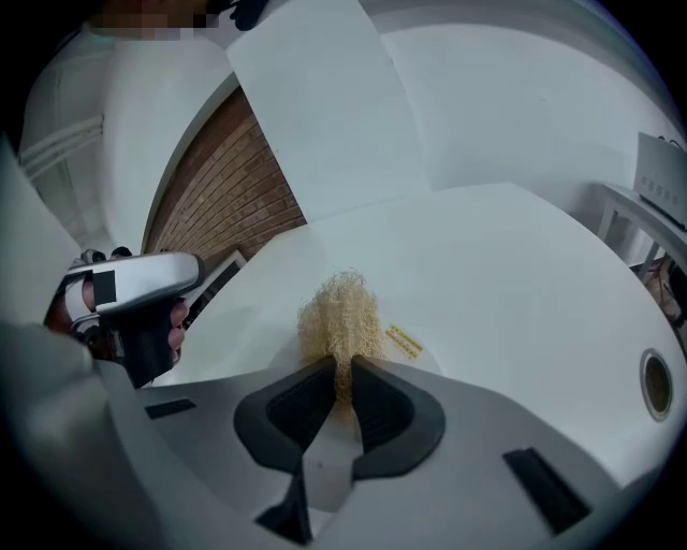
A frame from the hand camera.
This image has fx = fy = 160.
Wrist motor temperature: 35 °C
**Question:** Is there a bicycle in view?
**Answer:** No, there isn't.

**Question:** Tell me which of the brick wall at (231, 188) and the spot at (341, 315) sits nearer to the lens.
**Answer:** the spot at (341, 315)

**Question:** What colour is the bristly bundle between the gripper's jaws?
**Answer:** It is a pale straw yellow.

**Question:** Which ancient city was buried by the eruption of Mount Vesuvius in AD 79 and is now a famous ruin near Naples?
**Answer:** It was Pompeii.

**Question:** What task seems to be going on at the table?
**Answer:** Sweeping or wiping the table with a brush

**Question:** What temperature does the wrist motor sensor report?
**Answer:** The wrist motor is at 35 °C.

